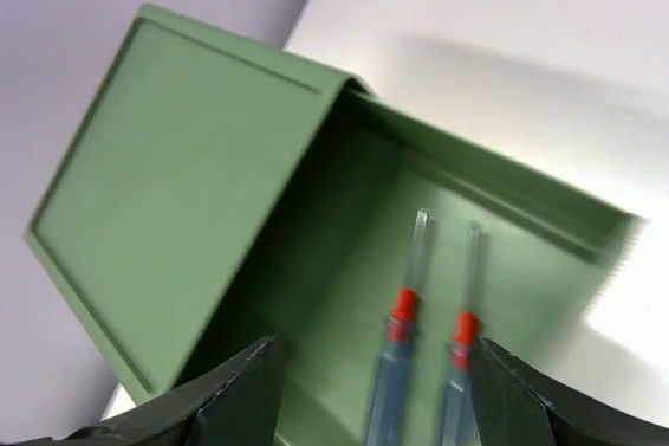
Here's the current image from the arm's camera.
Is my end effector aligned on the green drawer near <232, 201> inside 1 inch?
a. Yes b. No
b
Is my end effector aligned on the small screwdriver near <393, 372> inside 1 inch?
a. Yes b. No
b
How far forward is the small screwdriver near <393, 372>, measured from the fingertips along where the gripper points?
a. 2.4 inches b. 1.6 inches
b
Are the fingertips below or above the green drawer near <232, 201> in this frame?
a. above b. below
b
